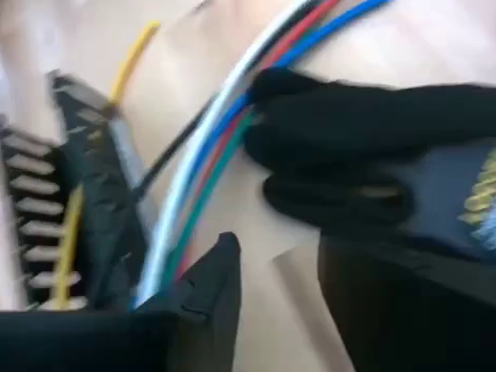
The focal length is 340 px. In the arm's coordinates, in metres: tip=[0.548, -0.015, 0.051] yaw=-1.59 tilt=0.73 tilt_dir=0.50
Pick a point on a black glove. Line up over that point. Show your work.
Black glove: pixel (434, 120)
Where the gripper would land: (312, 250)
Gap right in the picture ≈ 0.052 m
Gap up in the picture ≈ 0.045 m
Picture right, in the arm's axes = (cos(yaw), sin(yaw)) = (cos(-1.59), sin(-1.59)) = (-0.019, -1.000)
Picture up, in the arm's axes = (-sin(yaw), cos(yaw)) = (1.000, -0.019)
Move = gap right * picture right + gap up * picture up = 0.052 * (-0.019, -1.000) + 0.045 * (1.000, -0.019) = (0.044, -0.053) m
Target = tip + move = (0.548, -0.015) + (0.044, -0.053) = (0.592, -0.068) m
Length of the move = sqrt(0.044^2 + (-0.053)^2) = 0.069 m
Already lined up (within 0.02 m)? 0.069 >= 0.02, so no
